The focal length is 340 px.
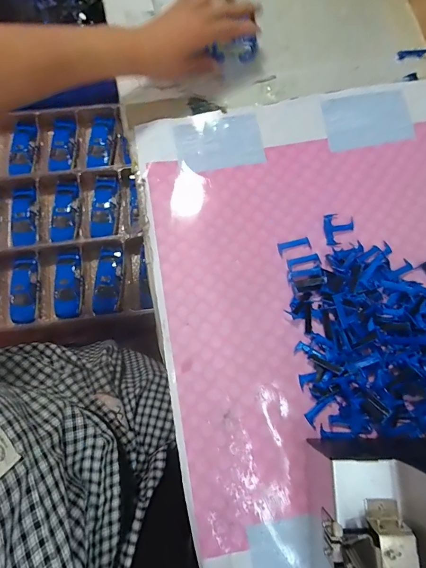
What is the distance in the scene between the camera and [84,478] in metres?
0.38

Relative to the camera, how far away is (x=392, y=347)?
36.9cm

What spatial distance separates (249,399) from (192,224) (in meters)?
0.21

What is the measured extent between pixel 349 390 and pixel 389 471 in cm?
9.4

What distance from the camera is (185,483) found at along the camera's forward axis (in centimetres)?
34.0

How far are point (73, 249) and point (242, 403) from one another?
0.46 m

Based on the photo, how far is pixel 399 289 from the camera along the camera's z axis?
38.2cm

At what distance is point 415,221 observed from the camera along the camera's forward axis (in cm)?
41.5

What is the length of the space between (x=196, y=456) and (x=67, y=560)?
5.28 inches

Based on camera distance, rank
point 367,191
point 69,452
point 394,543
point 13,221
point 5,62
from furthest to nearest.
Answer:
point 13,221 > point 367,191 > point 69,452 > point 5,62 > point 394,543

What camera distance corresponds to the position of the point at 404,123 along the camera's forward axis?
1.428ft

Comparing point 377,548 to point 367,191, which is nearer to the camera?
point 377,548

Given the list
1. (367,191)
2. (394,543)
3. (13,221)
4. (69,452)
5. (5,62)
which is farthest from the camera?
(13,221)

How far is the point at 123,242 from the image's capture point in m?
0.65

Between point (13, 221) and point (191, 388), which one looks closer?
point (191, 388)

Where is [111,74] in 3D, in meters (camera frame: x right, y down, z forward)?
(-0.114, -0.236, 0.389)

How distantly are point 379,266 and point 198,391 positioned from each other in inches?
9.65

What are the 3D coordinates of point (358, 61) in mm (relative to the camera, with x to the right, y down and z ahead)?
(194, -298, 461)

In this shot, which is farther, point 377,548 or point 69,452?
point 69,452

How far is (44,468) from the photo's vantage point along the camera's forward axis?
282mm

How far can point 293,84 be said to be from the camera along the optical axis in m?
0.46

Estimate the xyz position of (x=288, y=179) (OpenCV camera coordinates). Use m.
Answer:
(0.093, -0.128, 0.424)

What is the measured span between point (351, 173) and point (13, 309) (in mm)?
625
